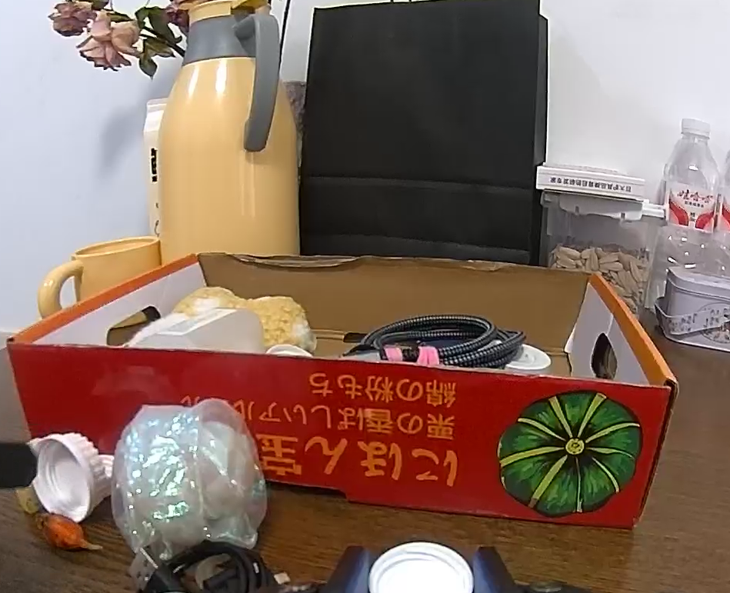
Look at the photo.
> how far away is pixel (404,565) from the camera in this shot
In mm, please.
Roughly 120 millimetres
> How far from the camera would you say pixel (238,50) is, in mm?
Roughly 492 millimetres
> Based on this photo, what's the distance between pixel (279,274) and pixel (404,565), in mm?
Roughly 363 millimetres
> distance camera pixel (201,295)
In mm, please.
Roughly 382 millimetres
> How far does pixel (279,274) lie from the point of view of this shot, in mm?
Roughly 465 millimetres
